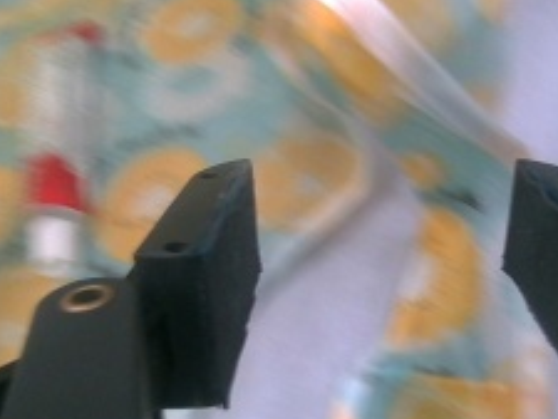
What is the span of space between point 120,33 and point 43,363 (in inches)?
7.94

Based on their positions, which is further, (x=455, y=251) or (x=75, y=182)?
(x=75, y=182)

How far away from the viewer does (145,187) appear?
0.198 metres

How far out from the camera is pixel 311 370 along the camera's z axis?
0.506 ft

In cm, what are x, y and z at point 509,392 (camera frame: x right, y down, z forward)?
(5.9, 4.7, 13.0)

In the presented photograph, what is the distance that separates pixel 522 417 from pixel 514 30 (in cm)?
13.2

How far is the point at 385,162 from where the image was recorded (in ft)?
0.582

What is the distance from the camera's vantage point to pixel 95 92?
228mm

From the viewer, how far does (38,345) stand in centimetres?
7.1

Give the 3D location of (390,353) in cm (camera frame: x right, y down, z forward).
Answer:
(3.1, 4.0, 14.6)

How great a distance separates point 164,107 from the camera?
0.703 ft

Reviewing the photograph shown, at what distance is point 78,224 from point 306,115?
0.288 feet

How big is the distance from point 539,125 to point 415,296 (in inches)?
2.78

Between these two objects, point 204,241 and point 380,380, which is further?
point 380,380

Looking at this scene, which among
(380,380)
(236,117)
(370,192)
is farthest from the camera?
(236,117)

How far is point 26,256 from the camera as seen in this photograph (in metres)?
0.196

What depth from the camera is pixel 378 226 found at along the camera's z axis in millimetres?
170

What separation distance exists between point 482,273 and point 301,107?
0.087 m

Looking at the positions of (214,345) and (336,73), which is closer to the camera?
(214,345)

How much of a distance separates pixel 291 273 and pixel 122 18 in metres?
0.145

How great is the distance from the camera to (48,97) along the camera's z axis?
0.771 feet

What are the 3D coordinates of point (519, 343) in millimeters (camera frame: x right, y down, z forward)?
(64, 36, 135)

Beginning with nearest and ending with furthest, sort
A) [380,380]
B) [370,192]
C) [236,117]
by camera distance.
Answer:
1. [380,380]
2. [370,192]
3. [236,117]
